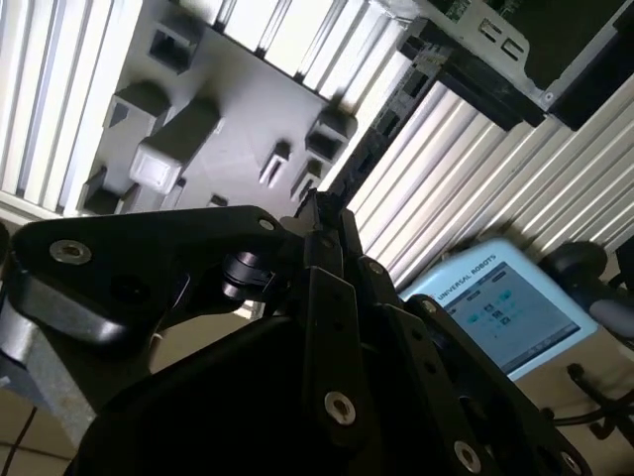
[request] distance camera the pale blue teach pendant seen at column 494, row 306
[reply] About 18.3 inches.
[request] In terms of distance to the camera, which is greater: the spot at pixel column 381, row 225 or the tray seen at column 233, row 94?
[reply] The spot at pixel column 381, row 225 is further away.
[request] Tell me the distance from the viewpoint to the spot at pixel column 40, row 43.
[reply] Somewhere near 13.2 inches.
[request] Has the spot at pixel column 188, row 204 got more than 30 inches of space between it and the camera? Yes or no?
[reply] no
